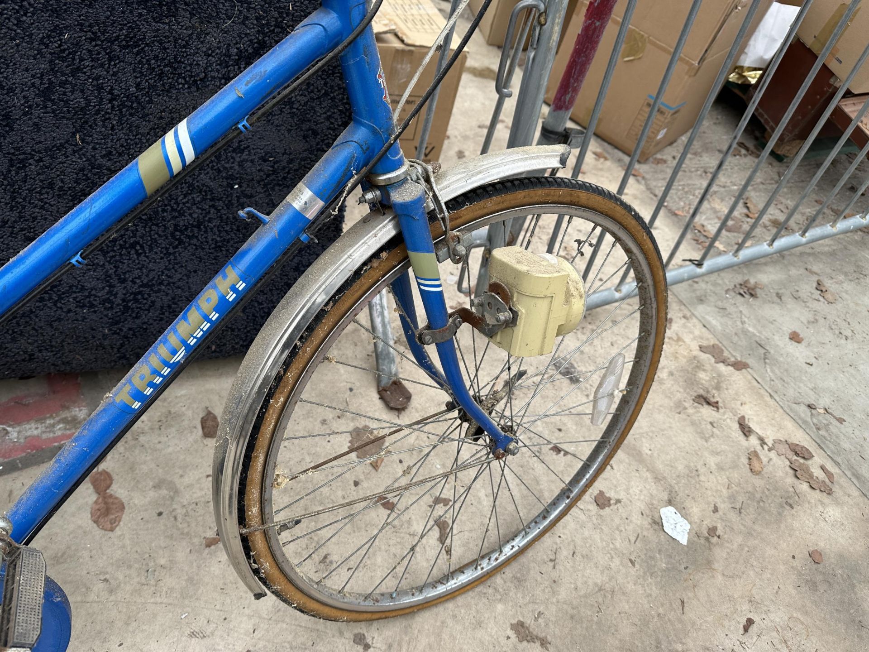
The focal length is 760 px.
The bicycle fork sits eighty-one centimetres from the camera.
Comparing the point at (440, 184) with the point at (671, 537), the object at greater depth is the point at (671, 537).
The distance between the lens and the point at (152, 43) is eighty-five centimetres.
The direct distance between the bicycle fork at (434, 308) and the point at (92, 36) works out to forty-eight centimetres.
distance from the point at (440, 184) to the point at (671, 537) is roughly seventy-five centimetres
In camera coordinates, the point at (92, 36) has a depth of eighty-three centimetres.
